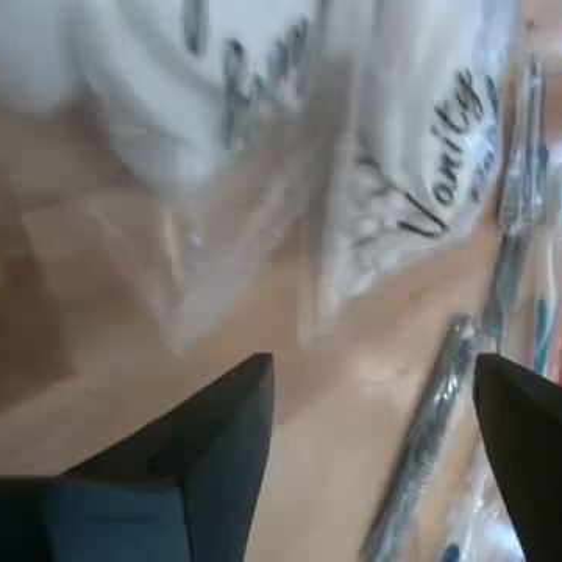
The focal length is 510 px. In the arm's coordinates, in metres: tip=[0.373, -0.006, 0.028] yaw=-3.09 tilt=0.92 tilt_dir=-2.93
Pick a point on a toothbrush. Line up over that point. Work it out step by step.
Toothbrush: at (561, 228)
Where the gripper would land: (264, 340)
Error right in the image ≈ 0.219 m
Error up in the image ≈ 0.011 m
Image right, in the arm's axes = (cos(yaw), sin(yaw)) = (cos(-3.09), sin(-3.09)) = (-0.999, -0.052)
Image up, in the arm's axes = (-sin(yaw), cos(yaw)) = (0.052, -0.999)
Move = error right × image right + error up × image up = 0.219 × (-0.999, -0.052) + 0.011 × (0.052, -0.999) = (-0.218, -0.022) m
New position = tip + move = (0.373, -0.006) + (-0.218, -0.022) = (0.155, -0.028) m
Length of the move = √((-0.218)² + (-0.022)²) = 0.219 m
Lined up before moving (within 0.02 m)? 0.219 ≥ 0.02, so no
